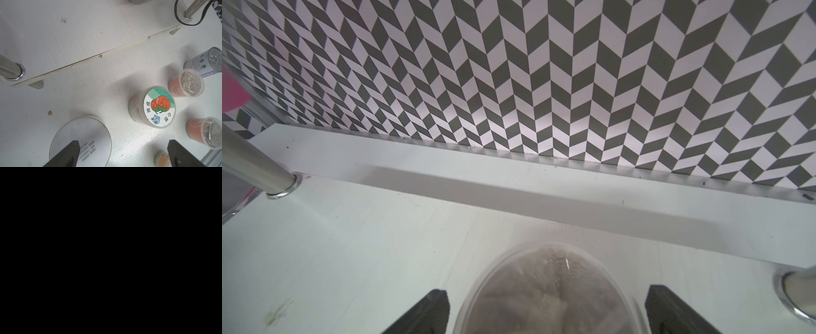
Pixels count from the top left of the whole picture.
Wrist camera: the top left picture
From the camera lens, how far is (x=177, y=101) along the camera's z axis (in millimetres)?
291

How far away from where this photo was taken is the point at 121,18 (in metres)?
0.245

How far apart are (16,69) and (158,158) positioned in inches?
13.69

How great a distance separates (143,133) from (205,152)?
0.231 meters

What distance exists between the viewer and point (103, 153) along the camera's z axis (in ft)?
0.453

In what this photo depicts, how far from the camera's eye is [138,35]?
24.2 centimetres

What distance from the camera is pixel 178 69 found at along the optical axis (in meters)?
0.321

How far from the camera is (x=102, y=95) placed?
0.257 m

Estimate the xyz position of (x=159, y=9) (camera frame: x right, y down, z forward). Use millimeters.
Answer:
(142, -202, 276)

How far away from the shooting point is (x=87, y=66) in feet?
0.885

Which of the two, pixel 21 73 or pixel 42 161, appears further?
pixel 42 161

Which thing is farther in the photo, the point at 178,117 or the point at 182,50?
the point at 182,50

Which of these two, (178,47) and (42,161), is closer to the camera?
(42,161)

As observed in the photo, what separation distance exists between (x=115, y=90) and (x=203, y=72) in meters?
0.279

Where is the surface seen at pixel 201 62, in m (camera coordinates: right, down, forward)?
(0.277, -0.062, 0.266)

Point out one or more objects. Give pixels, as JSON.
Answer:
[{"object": "clear jar", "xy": [80, 141]}]

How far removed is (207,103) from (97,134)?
414 mm

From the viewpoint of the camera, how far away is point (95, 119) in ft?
0.487
